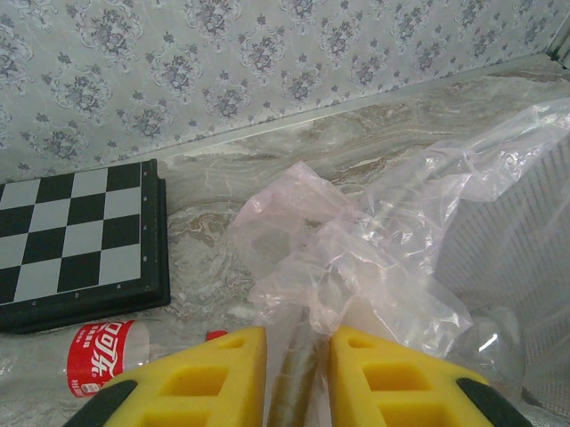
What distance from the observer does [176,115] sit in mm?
493

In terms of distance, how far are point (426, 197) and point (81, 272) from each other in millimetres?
359

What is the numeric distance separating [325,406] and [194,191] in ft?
1.33

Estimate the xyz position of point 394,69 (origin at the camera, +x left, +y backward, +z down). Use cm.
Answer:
(-17.4, -57.7, -24.0)

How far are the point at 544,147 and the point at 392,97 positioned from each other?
504 mm

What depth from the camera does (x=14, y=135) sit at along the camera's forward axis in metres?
0.43

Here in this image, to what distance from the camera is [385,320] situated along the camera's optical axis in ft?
0.28

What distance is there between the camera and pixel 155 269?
35.4cm

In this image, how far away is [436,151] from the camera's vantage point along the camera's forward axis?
0.11 metres

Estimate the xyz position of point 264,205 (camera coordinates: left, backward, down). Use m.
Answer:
(0.009, -0.134, -0.003)

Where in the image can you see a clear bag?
[356, 250]

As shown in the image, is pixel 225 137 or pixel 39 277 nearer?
pixel 39 277

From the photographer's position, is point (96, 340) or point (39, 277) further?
point (39, 277)

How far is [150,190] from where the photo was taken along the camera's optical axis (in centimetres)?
41.1

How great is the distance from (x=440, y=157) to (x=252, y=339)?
8.0 centimetres

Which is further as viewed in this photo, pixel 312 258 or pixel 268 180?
pixel 268 180

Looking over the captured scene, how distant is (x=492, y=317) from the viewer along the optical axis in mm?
204

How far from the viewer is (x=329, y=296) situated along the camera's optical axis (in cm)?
8.6

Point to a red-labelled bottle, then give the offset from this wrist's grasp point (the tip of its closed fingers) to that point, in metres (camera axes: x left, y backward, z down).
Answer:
(102, 357), offset (0.156, -0.193, 0.083)
